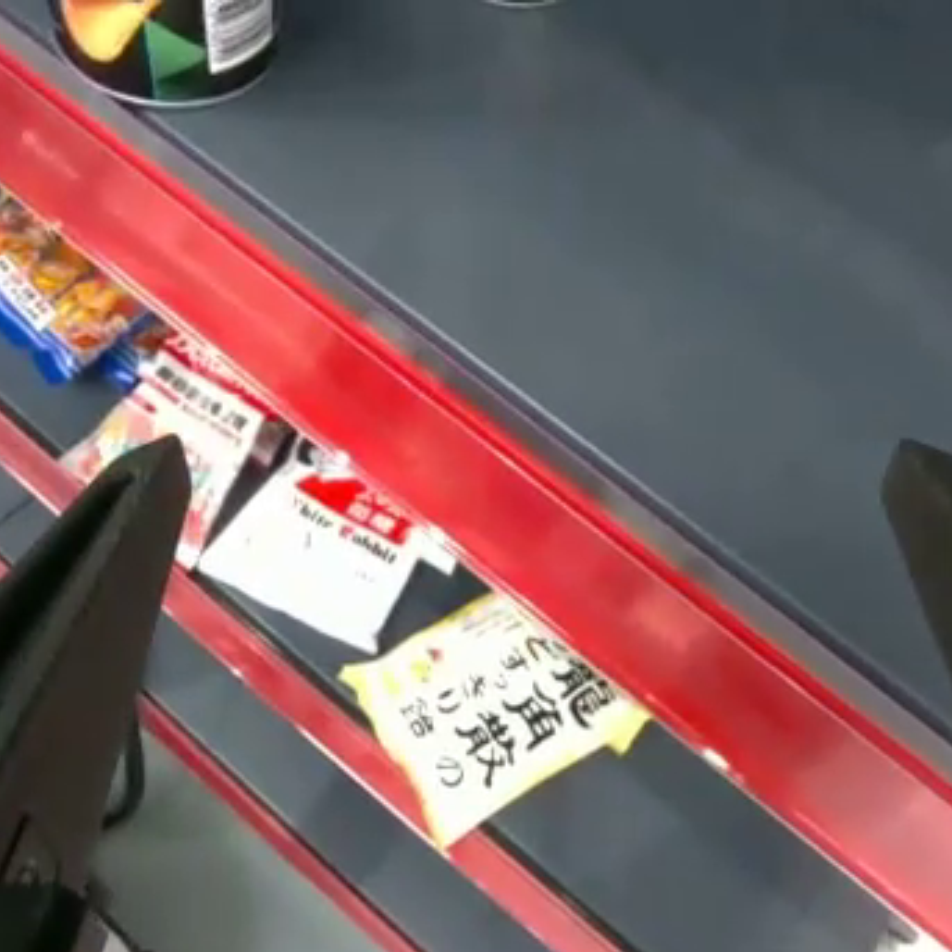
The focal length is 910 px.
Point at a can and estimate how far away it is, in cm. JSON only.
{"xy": [173, 54], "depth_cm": 23.8}
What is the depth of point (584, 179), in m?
0.275
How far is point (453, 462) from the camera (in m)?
0.234
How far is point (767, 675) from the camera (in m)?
0.212
